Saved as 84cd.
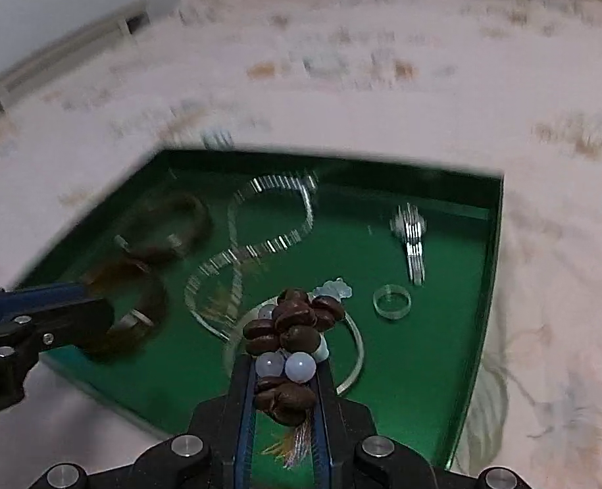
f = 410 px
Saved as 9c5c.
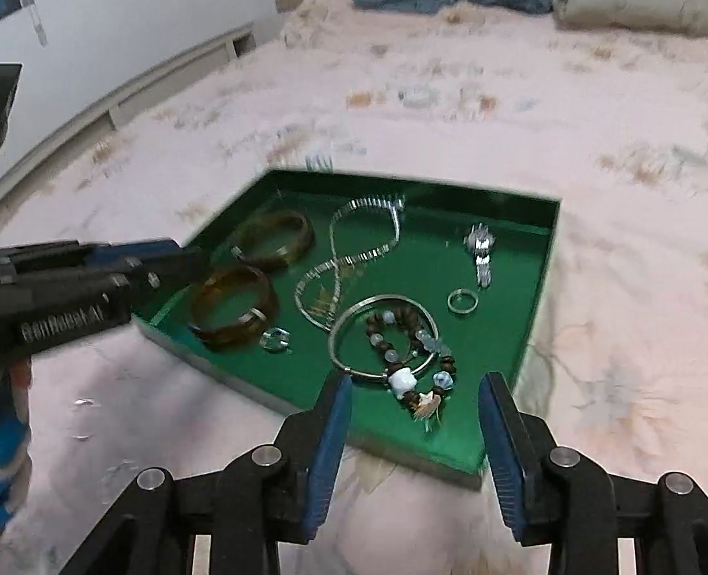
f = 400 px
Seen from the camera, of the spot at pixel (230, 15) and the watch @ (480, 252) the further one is the spot at pixel (230, 15).
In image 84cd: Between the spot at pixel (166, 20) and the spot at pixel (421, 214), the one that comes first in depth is the spot at pixel (421, 214).
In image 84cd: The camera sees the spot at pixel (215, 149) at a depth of 33.8 cm.
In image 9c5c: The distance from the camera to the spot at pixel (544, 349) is 21.8 cm.
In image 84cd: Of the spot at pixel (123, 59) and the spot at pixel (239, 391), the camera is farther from the spot at pixel (123, 59).
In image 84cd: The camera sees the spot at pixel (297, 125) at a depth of 40.9 cm.
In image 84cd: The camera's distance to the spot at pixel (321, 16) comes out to 84.9 cm.
